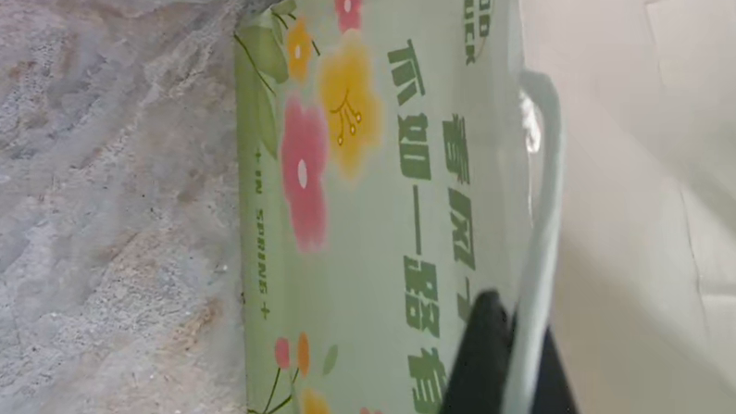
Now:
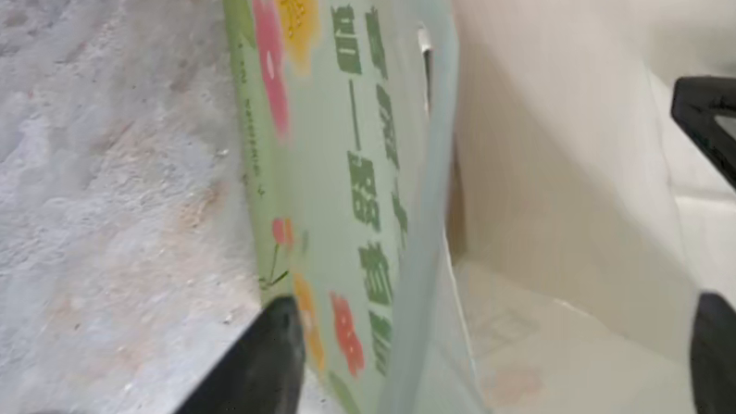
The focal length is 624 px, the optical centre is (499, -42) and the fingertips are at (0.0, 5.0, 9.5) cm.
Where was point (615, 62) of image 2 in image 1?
[640, 167]
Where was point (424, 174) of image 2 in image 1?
[521, 263]
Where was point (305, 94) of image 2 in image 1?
[349, 201]
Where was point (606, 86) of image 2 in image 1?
[630, 190]
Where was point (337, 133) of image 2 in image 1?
[391, 239]
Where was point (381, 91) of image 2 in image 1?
[457, 194]
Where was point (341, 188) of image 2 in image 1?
[390, 295]
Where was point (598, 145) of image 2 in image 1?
[619, 246]
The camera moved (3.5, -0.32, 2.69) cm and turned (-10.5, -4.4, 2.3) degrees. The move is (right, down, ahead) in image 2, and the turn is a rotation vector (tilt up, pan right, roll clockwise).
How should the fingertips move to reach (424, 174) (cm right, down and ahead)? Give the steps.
Match in image 1: (521, 263)
Lens distortion: small
Without the rotation = (521, 263) rotated by (10.5, 4.4, -2.3) degrees = (575, 131)
Parallax in x = 575 - 424 = 151 px
Pixels from centre = 575 - 499 = 76 px
Depth = (focal length × move right - pixels from centre × move ahead) / parallax = (624 × 3.5 - 76 × 2.69) / 151 = (2184 - 204.44) / 151 = 1979.56 / 151 = 13.1 cm
Right of the camera ≈ -1.6 cm
Down from the camera ≈ 4.2 cm
Offset = (right, down, depth) - fingertips = (-1.6, 4.2, 13.1) - (0.0, 5.0, 9.5) = (-1.6, -0.8, 3.6) cm
Would the fingertips close on that exact spot? no
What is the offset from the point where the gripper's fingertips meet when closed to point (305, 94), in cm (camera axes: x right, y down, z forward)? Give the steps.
Match in image 1: (349, 201)
Lens distortion: small
Without the rotation = (349, 201) rotated by (10.5, 4.4, -2.3) degrees = (412, 79)
Parallax in x = 412 - 305 = 107 px
Pixels from centre = 412 - 499 = -87 px
Depth = (focal length × move right - pixels from centre × move ahead) / parallax = (624 × 3.5 - (-87) × 2.69) / 107 = (2184 - (-234.03)) / 107 = 2418.03 / 107 = 22.6 cm
Right of the camera ≈ -7.0 cm
Down from the camera ≈ 4.6 cm
Offset = (right, down, depth) - fingertips = (-7.0, 4.6, 22.6) - (0.0, 5.0, 9.5) = (-7.0, -0.4, 13.1) cm
Would the fingertips close on that exact spot? no
